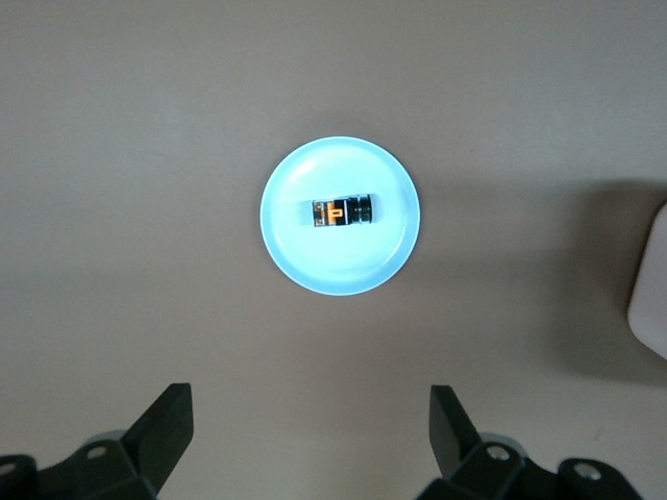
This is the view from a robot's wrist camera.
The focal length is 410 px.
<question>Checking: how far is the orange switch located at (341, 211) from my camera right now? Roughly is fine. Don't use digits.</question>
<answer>Four hundred forty-nine millimetres</answer>
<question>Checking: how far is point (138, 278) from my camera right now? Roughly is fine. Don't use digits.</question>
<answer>Five hundred nine millimetres</answer>
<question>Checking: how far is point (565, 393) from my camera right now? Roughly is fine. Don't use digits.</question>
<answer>Five hundred thirty millimetres</answer>
